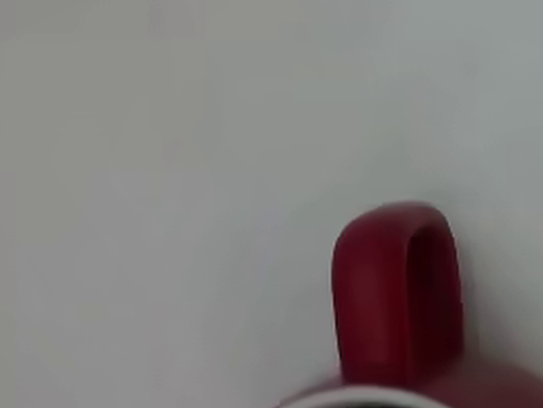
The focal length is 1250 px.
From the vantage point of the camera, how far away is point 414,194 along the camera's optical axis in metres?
0.33

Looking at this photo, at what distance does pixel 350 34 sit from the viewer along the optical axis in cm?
33.9

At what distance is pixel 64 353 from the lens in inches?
14.20

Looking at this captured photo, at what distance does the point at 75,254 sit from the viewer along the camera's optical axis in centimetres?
36.3

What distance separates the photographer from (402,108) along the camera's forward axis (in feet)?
1.09

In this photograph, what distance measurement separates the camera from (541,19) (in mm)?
321

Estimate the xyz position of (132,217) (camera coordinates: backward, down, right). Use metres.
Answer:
(-0.358, 0.004, -0.040)

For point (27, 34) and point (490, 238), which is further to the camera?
point (27, 34)

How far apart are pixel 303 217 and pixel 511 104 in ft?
0.21

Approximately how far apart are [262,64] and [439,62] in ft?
0.17

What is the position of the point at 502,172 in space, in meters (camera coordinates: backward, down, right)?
(-0.321, -0.008, 0.059)

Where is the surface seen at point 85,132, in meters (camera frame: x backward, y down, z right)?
(-0.366, -0.021, -0.055)

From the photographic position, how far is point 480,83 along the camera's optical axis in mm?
325

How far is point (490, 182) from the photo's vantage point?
322 mm

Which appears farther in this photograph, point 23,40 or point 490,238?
point 23,40

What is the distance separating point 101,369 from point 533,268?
124 mm

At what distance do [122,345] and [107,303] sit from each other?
13mm

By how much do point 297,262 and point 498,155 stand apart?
6.1cm

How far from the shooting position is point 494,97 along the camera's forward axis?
0.32m

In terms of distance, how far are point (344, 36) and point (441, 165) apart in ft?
0.15
